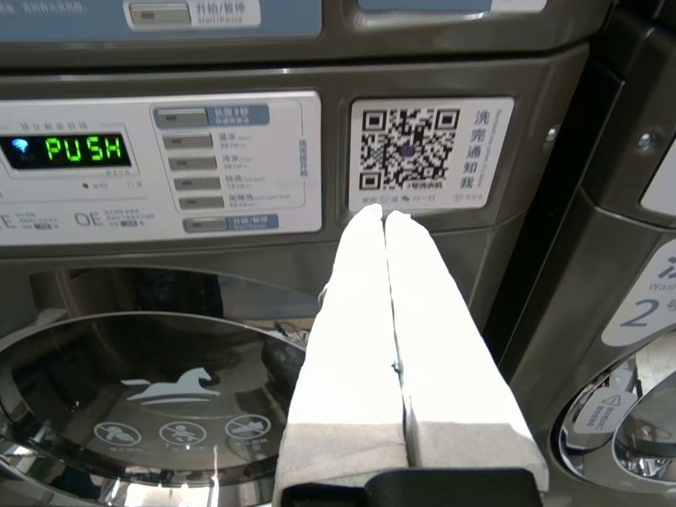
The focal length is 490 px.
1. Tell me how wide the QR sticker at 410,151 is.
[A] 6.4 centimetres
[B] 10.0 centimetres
B
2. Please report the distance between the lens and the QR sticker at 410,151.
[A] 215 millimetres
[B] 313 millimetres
B
